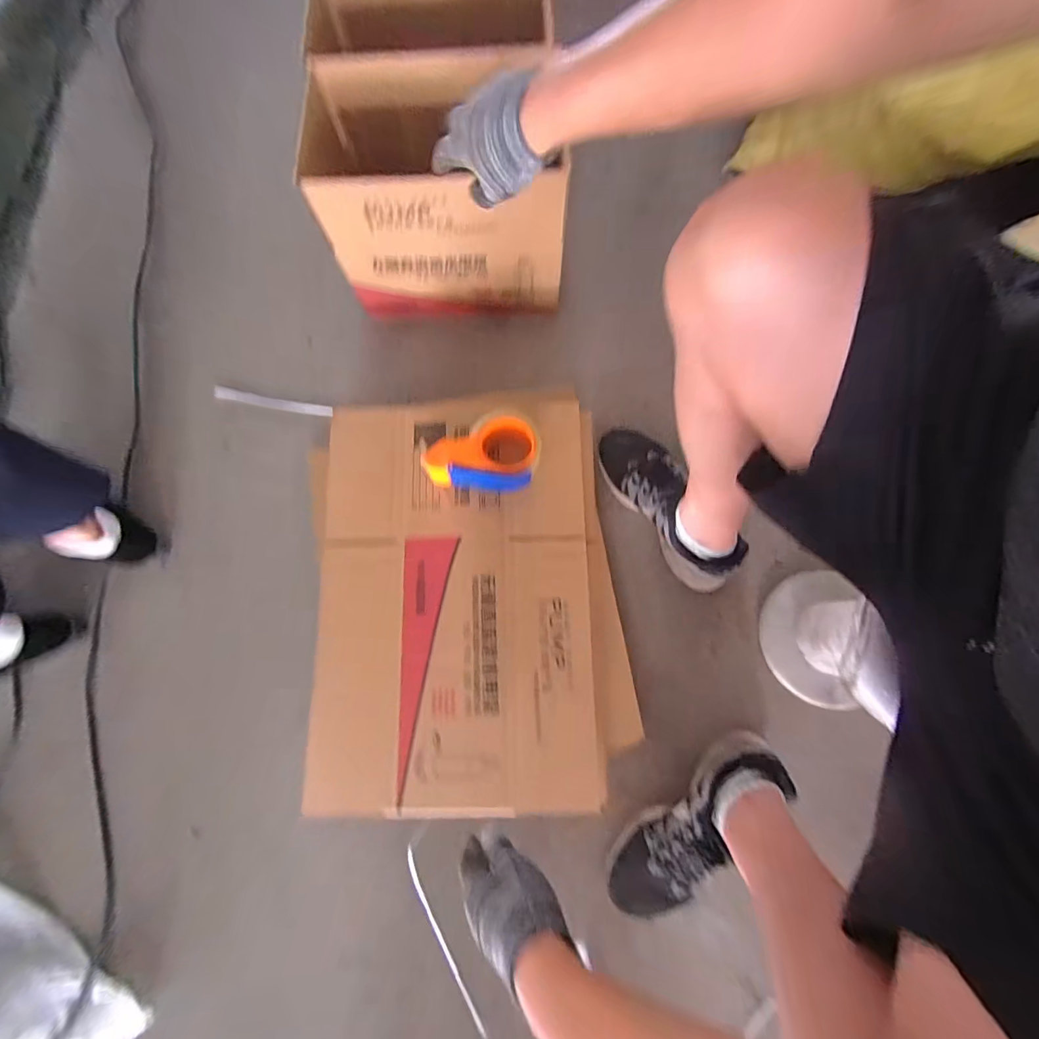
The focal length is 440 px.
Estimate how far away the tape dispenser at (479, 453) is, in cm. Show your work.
Edges: (421, 453), (538, 453)
True size ≈ 16.6 cm
Size in the image = 538 − 421 = 117 px
Depth = focal length × true size ÷ size in the image = 440 × 16.6 ÷ 117 = 62.4 cm
